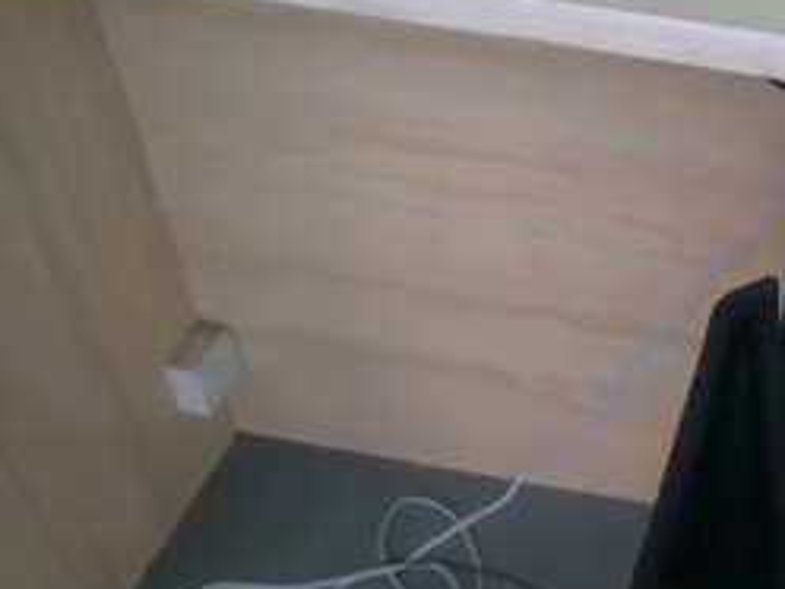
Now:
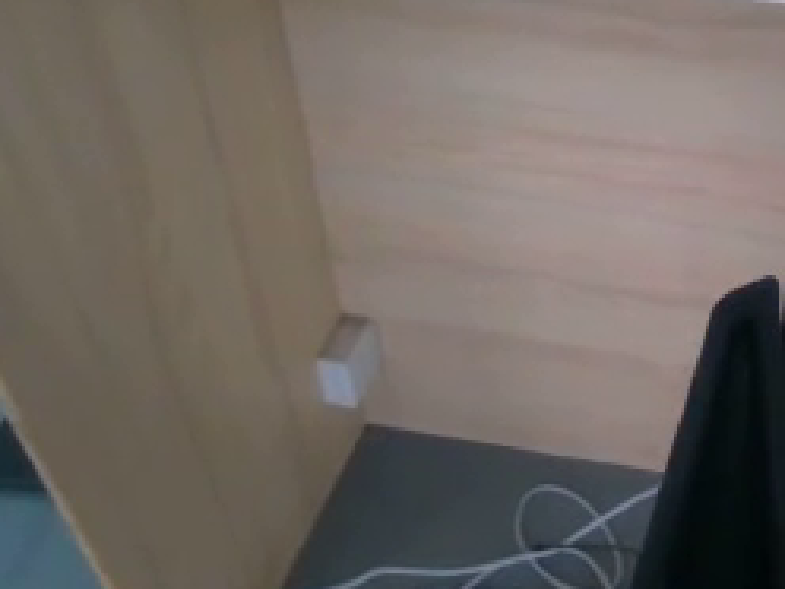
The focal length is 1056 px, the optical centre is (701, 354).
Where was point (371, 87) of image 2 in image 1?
[195, 89]
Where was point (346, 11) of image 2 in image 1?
[159, 11]
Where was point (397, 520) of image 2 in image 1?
[256, 531]
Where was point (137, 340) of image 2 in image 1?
out of view
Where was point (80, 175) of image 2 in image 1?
out of view
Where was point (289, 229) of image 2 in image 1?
[119, 235]
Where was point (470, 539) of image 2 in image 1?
[328, 552]
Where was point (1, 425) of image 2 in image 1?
out of view
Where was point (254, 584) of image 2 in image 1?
out of view
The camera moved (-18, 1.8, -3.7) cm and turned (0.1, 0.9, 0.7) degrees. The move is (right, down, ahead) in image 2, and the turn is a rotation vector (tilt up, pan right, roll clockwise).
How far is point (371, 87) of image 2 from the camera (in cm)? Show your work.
In image 1: (195, 89)
Lens distortion: small
Corrected for the turn = (195, 89) rotated by (-0.1, -0.9, -0.7) degrees = (171, 95)
Disparity in x = 171 - 371 = -200 px
Pixels from centre = 171 - 701 = -530 px
Depth = (focal length * move right - pixels from centre * move ahead) / disparity = (1056 * (-18) - (-530) * (-3.7)) / (-200) = (-19008 - 1961) / (-200) = -20969 / (-200) = 104.8 cm
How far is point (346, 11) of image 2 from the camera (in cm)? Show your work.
In image 1: (159, 11)
Lens distortion: small
Corrected for the turn = (159, 11) rotated by (-0.1, -0.9, -0.7) degrees = (134, 17)
Disparity in x = 134 - 346 = -212 px
Pixels from centre = 134 - 701 = -567 px
Depth = (focal length * move right - pixels from centre * move ahead) / disparity = (1056 * (-18) - (-567) * (-3.7)) / (-212) = (-19008 - 2097.9) / (-212) = -21105.9 / (-212) = 99.6 cm
